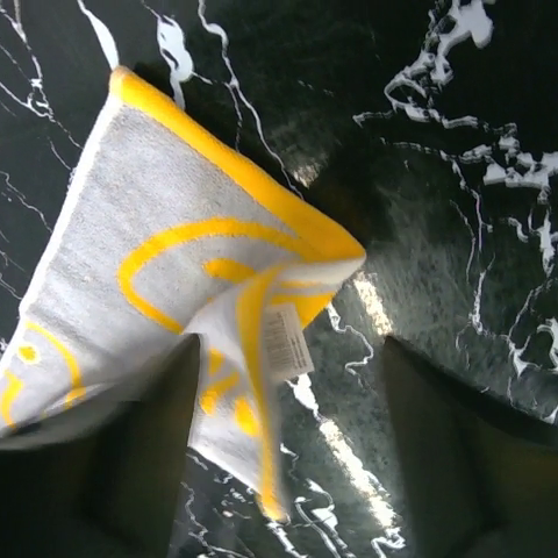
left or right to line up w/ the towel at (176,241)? left
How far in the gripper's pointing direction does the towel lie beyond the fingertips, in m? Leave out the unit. 0.064
